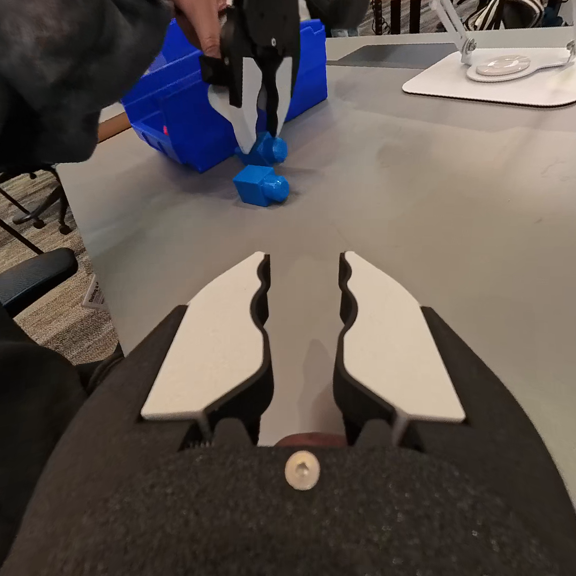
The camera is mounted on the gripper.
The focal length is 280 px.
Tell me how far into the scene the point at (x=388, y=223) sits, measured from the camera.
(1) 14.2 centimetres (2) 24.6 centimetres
2
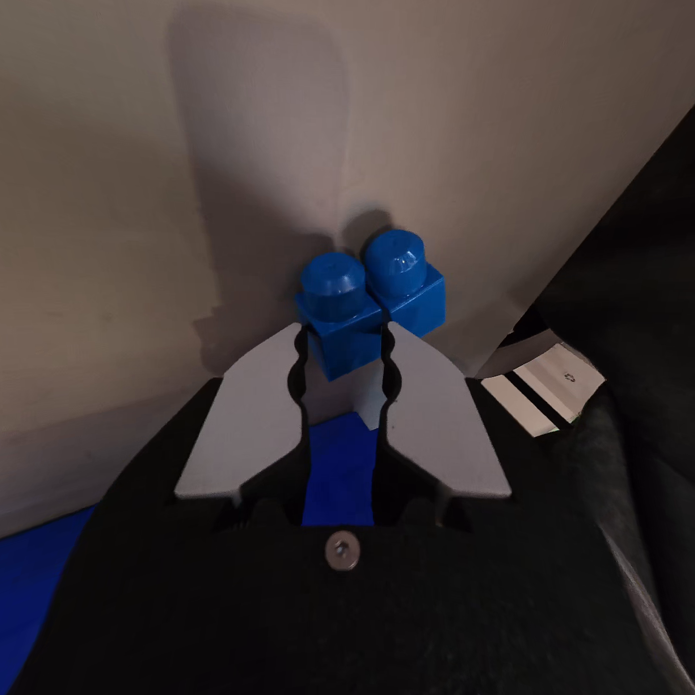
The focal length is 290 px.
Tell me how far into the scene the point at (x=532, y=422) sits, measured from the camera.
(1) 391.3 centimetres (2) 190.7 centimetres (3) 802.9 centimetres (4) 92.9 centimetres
2
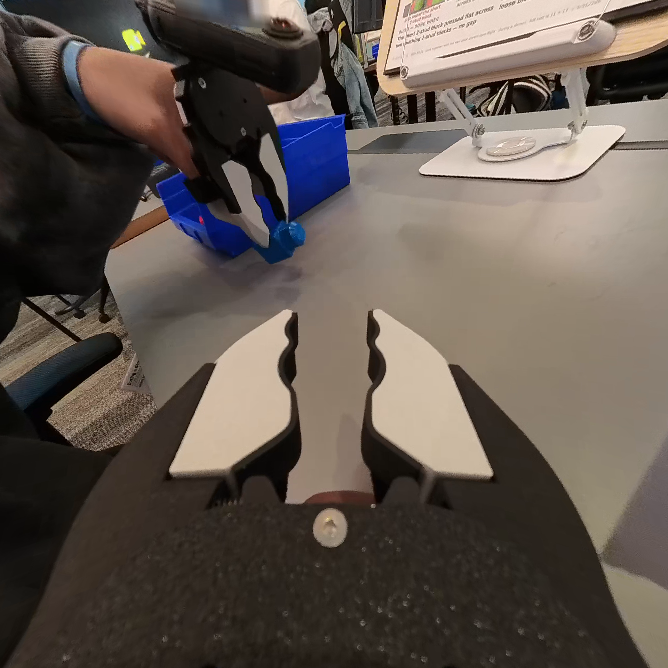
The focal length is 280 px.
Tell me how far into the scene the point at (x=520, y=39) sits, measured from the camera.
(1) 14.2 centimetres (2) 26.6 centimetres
2
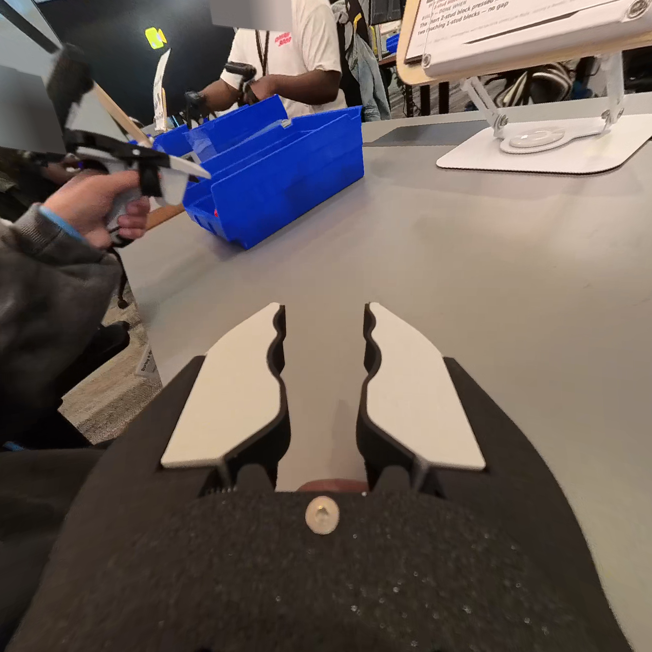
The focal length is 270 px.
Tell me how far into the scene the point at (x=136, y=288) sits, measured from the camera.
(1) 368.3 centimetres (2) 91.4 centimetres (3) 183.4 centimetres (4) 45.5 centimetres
4
